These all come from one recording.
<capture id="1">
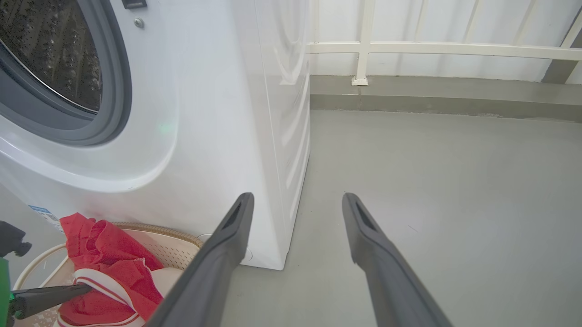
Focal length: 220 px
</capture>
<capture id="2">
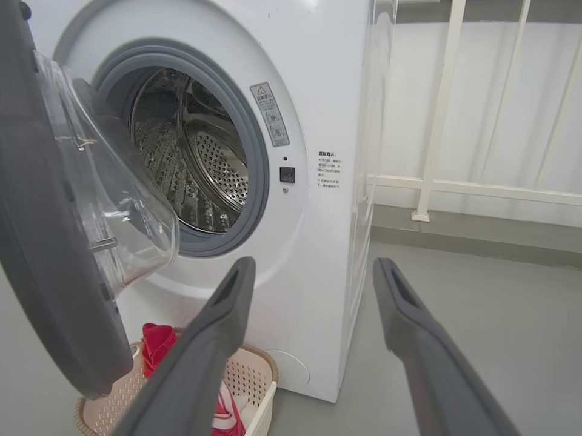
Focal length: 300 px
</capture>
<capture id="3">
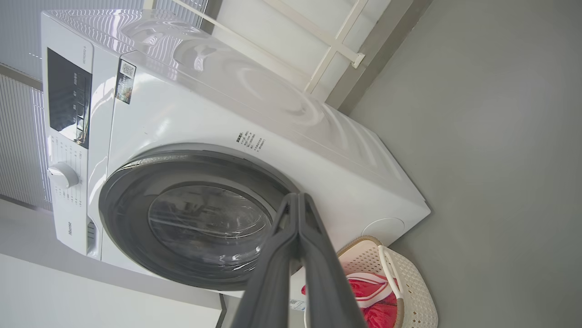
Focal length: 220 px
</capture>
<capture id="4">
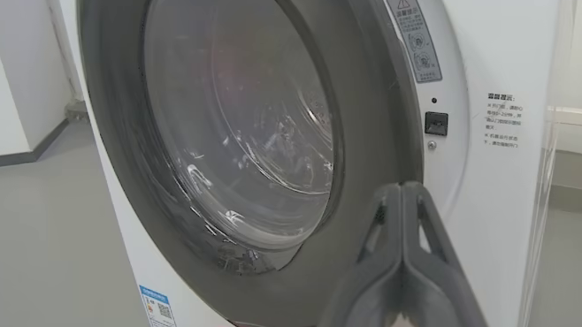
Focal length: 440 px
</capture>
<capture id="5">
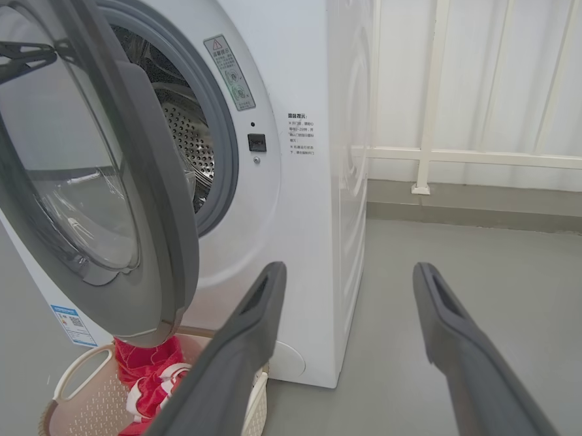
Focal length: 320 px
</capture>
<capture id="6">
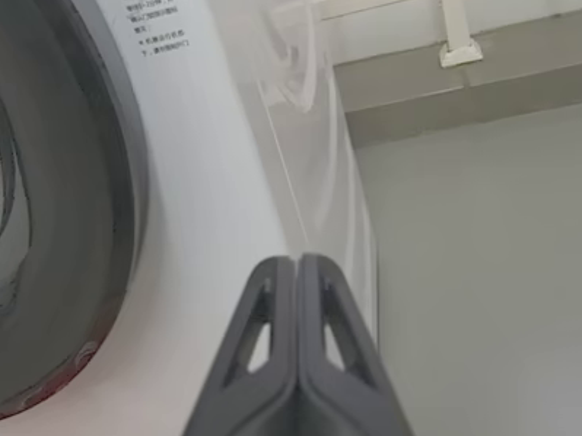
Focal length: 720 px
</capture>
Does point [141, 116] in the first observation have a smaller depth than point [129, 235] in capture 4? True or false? true
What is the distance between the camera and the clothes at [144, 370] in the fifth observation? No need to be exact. approximately 54 centimetres
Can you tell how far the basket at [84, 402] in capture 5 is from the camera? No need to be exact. approximately 51 centimetres
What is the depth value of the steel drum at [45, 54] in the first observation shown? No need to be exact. approximately 42 centimetres
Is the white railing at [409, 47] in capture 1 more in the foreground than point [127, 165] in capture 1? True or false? false
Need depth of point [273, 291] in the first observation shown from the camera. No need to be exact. approximately 44 centimetres
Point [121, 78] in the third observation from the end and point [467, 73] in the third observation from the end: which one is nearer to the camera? point [467, 73] in the third observation from the end
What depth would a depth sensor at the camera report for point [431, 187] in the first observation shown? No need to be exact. approximately 62 centimetres
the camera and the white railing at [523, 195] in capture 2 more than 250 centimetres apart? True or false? false
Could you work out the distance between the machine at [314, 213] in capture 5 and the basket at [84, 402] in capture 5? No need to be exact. approximately 46 centimetres
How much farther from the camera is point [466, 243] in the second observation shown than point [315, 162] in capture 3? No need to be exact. 67 centimetres
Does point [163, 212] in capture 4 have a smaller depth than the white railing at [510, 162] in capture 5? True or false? true
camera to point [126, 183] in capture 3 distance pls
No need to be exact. approximately 40 centimetres
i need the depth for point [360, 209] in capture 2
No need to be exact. approximately 46 centimetres
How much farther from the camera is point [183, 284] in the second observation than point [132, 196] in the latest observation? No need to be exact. 14 centimetres
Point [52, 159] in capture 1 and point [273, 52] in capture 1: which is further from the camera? point [52, 159] in capture 1
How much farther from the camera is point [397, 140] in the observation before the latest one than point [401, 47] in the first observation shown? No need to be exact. 35 centimetres
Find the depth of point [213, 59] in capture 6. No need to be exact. approximately 41 centimetres
